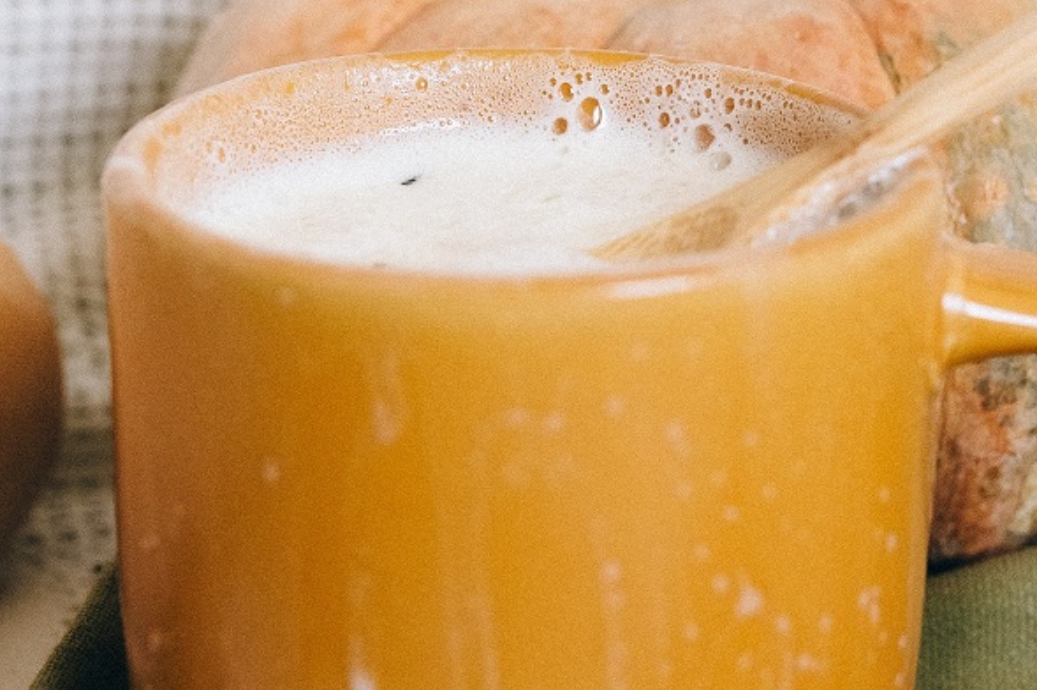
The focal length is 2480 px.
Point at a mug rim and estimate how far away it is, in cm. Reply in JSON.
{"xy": [622, 280], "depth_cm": 23.5}
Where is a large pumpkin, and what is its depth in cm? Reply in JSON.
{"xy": [886, 7], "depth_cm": 35.5}
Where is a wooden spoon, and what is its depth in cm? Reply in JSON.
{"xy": [948, 101], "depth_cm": 25.9}
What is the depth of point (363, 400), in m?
0.238
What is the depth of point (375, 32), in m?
0.372
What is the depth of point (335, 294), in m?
0.236
